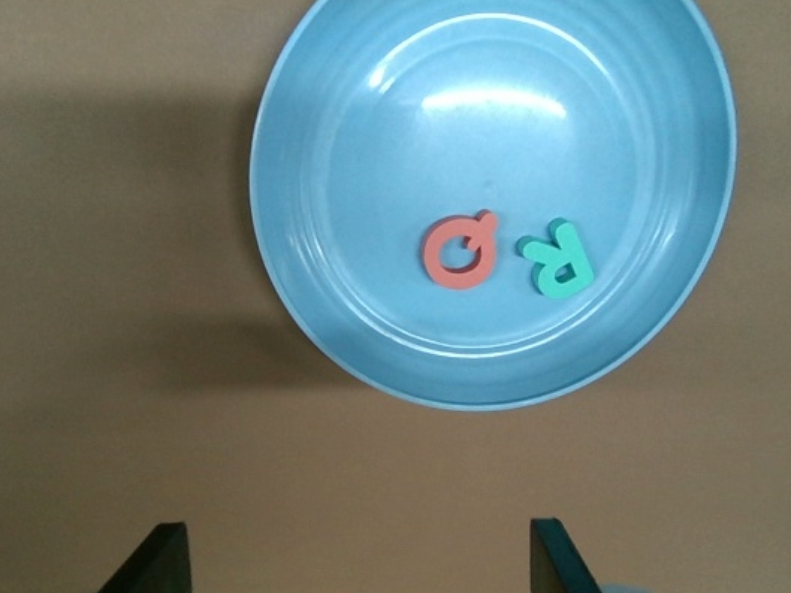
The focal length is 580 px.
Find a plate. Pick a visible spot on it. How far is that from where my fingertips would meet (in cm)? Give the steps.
Where the fingertips would meet: at (361, 527), depth ≈ 16.4 cm
Plate: at (368, 182), depth ≈ 24.4 cm
Forward = object depth - fingertip depth = 24.4 - 16.4 = 8.0 cm
Right of the fingertips ≈ -0.2 cm
Down from the fingertips ≈ -11.6 cm
Total distance = √(forward² + right² + down²) = √(8.0² + (-0.2)² + (-11.6)²) = 14.1 cm
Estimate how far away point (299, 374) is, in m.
0.28
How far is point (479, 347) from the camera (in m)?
0.27
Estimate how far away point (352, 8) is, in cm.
20.9
